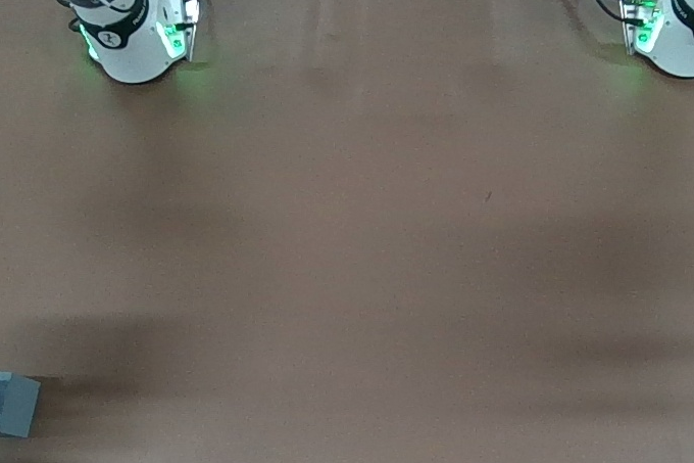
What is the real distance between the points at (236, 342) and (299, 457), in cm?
21.8
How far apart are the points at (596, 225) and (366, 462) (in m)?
0.559
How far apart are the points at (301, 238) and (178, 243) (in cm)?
21.6
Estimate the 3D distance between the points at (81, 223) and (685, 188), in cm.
107.4
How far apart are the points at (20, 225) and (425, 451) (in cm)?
81.4
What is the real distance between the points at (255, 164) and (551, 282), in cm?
57.3
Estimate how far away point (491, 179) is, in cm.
120.6
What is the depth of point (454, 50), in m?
1.296
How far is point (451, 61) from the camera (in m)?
1.285
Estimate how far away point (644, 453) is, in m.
1.030
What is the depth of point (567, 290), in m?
1.124
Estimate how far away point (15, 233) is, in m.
1.188
